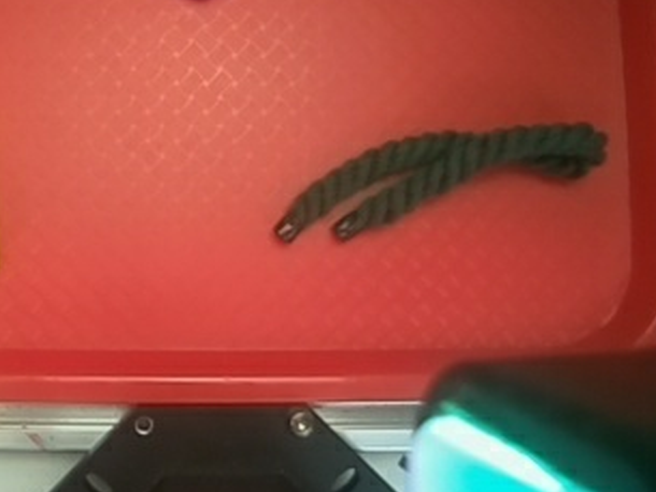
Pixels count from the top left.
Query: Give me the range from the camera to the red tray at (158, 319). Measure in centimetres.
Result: 27.2
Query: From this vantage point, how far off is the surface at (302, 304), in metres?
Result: 0.287
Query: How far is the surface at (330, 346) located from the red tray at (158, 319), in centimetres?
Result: 6.9
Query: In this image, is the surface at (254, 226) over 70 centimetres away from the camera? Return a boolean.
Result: False
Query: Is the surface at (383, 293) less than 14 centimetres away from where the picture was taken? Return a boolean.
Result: False
